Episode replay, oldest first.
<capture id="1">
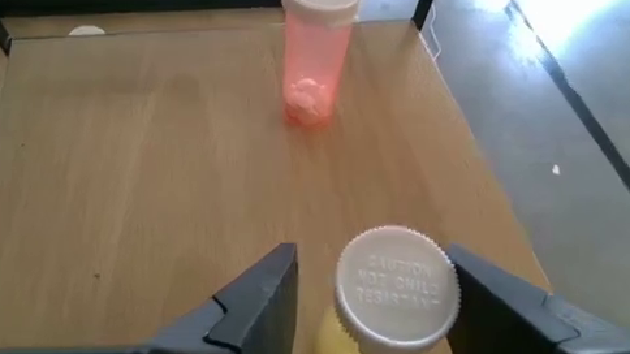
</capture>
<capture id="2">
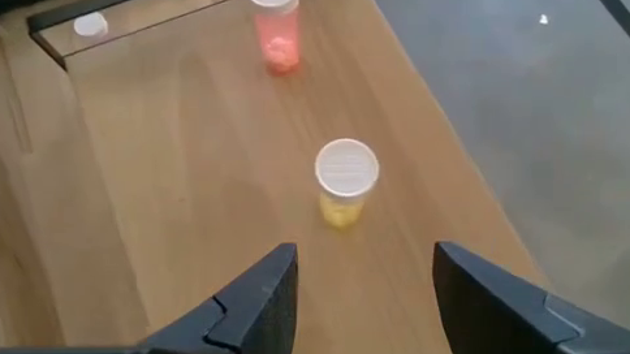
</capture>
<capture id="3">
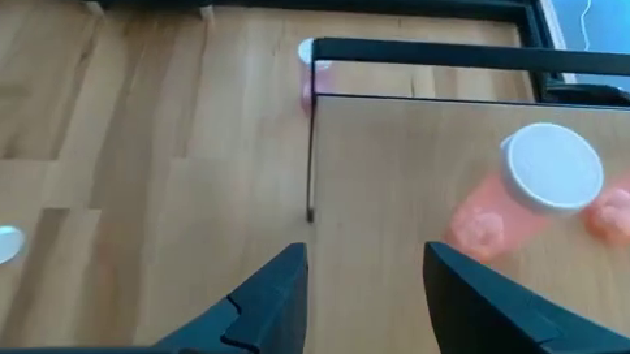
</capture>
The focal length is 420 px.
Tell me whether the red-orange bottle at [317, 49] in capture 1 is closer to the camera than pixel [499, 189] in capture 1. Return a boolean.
True
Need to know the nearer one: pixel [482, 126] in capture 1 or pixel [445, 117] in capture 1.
Pixel [445, 117] in capture 1, I think.
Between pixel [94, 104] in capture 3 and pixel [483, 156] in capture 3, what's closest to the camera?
Going with pixel [483, 156] in capture 3.
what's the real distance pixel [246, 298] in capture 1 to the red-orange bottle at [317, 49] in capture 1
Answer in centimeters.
Looks like 10.1 centimeters.
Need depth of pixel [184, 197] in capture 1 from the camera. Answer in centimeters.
Somewhere near 15.8 centimeters.
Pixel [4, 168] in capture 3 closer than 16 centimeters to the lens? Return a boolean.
False
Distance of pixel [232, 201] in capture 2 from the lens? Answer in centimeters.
22.9 centimeters or so.
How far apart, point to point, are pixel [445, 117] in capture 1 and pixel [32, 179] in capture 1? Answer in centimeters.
~17.0 centimeters
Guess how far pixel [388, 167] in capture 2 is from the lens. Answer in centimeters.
I'd say 23.4 centimeters.
